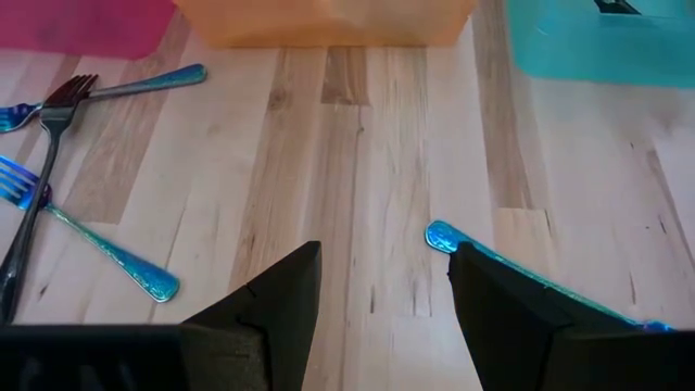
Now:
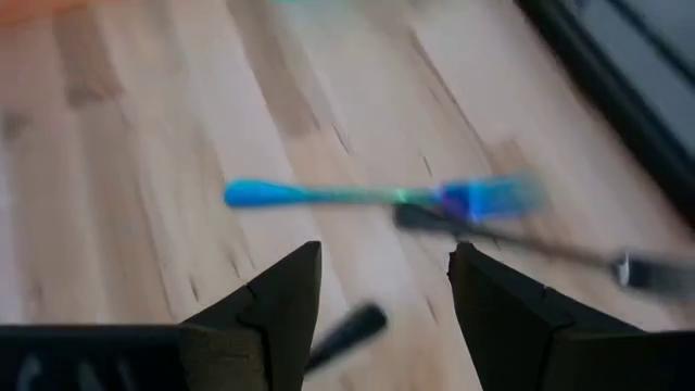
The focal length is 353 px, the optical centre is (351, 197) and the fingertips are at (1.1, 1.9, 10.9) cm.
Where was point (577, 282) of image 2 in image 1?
out of view
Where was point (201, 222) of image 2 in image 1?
[397, 243]
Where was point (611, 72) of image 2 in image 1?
out of view
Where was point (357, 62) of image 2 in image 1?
[586, 157]
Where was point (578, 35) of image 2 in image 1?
out of view
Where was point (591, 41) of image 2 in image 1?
out of view
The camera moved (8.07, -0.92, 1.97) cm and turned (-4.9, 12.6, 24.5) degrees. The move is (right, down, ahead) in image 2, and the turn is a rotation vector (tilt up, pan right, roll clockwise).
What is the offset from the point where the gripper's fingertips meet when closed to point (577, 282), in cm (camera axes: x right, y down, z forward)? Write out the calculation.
Match in image 1: out of view, so can't triangulate
Estimated depth ~ 21.5 cm
Right of the camera = (x - centre x) * depth / focal length = (577 - 351) * 21.5 / 353 = 13.8 cm
Down from the camera = (y - centre y) * depth / focal length = (282 - 197) * 21.5 / 353 = 5.2 cm
Offset = (right, down, depth) - fingertips = (13.8, 5.2, 21.5) - (1.1, 1.9, 10.9) = (12.7, 3.3, 10.6) cm
Is that point where the fingertips would close? no
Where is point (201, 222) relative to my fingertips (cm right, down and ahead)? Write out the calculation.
Match in image 1: (397, 243)
Lens distortion: small
Without the rotation = (397, 243) rotated by (4.9, -12.6, -24.5) degrees = (330, 207)
Shift in x = 330 - 201 = 129 px
Pixels from centre = 330 - 351 = -21 px
Depth = (focal length * move right - pixels from centre * move ahead) / shift = (353 * 8.07 - (-21) * 1.97) / 129 = (2848.71 - (-41.37)) / 129 = 2890.08 / 129 = 22.4 cm
Right of the camera = (x - centre x) * depth / focal length = (201 - 351) * 22.4 / 353 = -9.5 cm
Down from the camera = (y - centre y) * depth / focal length = (222 - 197) * 22.4 / 353 = 1.6 cm
Offset = (right, down, depth) - fingertips = (-9.5, 1.6, 22.4) - (1.1, 1.9, 10.9) = (-10.6, -0.3, 11.5) cm
Is that point where the fingertips would close? no
